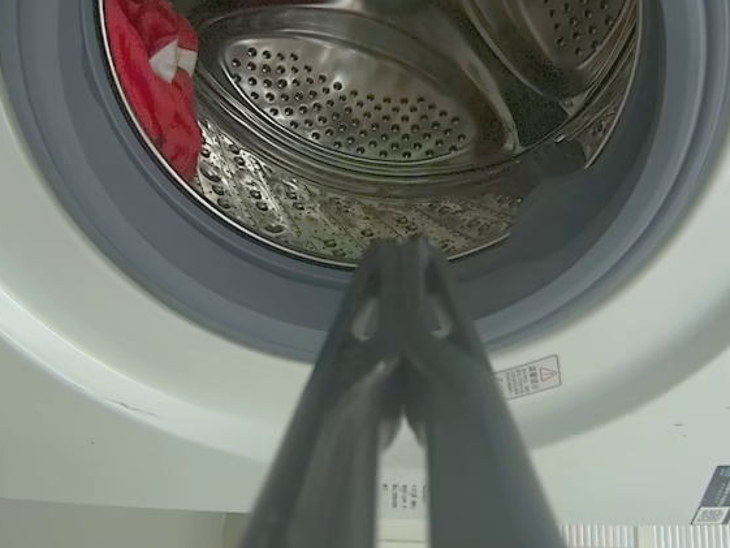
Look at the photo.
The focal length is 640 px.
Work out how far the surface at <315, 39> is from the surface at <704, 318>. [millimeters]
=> My estimate is 496 mm.
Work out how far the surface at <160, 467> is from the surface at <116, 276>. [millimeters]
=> My estimate is 149 mm.
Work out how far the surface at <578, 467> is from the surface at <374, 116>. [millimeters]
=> My estimate is 459 mm.
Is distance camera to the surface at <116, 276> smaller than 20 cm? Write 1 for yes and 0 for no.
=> 0
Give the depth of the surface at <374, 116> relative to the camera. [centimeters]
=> Maybe 73.4 cm.
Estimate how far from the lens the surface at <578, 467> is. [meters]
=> Somewhere near 0.422 m.
